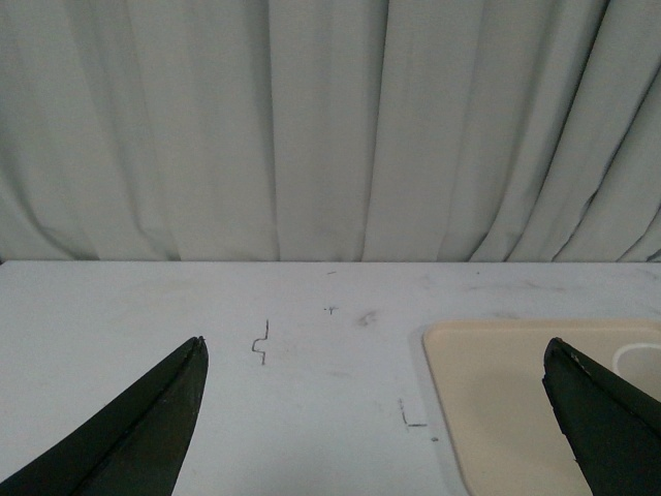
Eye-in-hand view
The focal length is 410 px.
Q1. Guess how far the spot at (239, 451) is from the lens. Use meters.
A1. Approximately 0.350 m.

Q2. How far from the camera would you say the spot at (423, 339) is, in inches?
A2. I'd estimate 18.3 in.

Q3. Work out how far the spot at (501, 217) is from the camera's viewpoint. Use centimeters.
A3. Roughly 55.3 cm.

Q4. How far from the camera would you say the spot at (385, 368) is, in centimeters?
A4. 43.3 cm from the camera.

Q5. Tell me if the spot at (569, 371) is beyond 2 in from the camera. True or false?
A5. true

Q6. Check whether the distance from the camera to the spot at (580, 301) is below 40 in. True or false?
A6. true

